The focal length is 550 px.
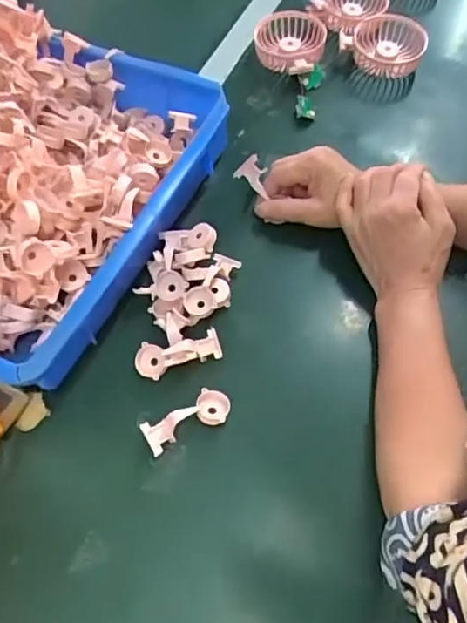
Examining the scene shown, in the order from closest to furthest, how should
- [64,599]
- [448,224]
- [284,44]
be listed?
[64,599], [448,224], [284,44]

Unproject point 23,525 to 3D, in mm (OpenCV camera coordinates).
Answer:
(-162, 166, 432)

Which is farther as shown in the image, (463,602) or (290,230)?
(290,230)

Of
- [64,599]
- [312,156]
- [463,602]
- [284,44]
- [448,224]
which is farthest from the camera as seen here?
[284,44]

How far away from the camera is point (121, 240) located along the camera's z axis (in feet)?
1.591

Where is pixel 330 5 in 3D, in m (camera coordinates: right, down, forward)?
(0.128, -0.402, 0.708)

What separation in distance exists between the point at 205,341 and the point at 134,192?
0.497ft

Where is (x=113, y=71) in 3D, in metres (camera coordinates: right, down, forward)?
(-0.131, -0.263, 0.595)

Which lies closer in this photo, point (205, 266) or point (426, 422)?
point (426, 422)

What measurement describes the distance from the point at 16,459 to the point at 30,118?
333 mm

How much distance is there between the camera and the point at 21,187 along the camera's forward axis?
47.1 cm

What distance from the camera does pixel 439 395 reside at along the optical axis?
41.5 centimetres

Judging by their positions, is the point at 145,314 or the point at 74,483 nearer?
the point at 74,483

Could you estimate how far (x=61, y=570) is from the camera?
0.423 m

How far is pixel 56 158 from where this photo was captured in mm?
571

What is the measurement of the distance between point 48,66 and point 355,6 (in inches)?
16.27

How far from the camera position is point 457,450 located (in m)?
0.397

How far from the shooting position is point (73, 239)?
0.484 m

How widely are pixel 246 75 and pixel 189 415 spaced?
443 mm

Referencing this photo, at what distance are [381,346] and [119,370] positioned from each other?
0.235 metres

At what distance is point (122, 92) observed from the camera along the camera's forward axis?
2.023 ft

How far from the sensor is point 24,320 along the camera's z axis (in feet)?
1.561

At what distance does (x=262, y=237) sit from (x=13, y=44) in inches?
13.26
